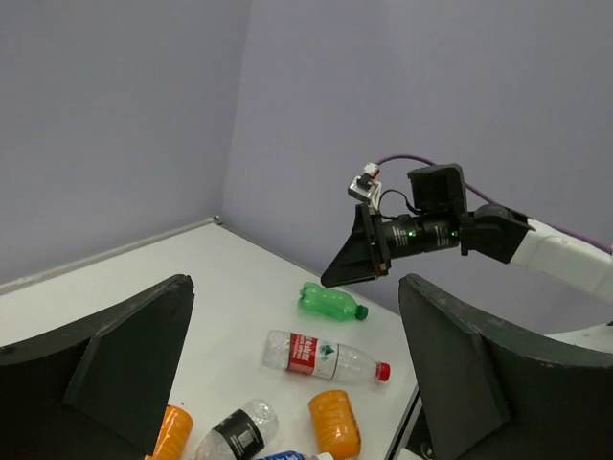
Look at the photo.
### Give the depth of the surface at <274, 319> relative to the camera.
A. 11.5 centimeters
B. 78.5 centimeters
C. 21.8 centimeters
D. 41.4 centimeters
B

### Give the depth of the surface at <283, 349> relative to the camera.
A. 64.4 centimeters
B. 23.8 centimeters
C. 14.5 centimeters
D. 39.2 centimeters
A

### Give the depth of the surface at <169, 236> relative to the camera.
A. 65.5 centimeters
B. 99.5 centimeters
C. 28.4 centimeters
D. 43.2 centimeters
B

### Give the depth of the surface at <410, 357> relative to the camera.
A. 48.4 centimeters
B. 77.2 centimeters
B

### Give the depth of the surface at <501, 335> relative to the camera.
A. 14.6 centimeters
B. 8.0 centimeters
B

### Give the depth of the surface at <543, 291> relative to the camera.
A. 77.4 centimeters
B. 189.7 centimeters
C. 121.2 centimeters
A

